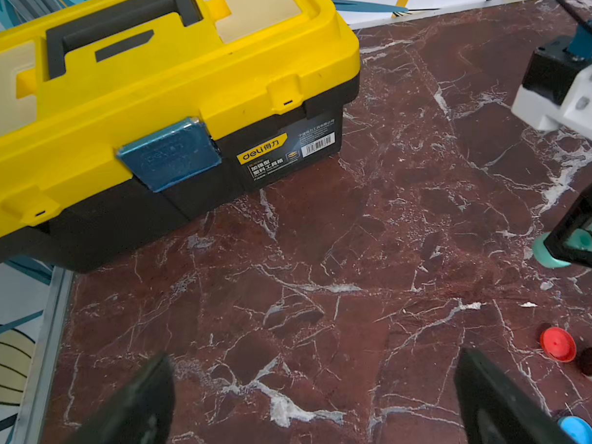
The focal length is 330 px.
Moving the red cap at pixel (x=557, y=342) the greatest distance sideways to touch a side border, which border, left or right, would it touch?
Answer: left
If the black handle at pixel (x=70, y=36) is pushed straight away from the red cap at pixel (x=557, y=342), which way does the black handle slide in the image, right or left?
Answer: left
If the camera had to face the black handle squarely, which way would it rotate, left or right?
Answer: left
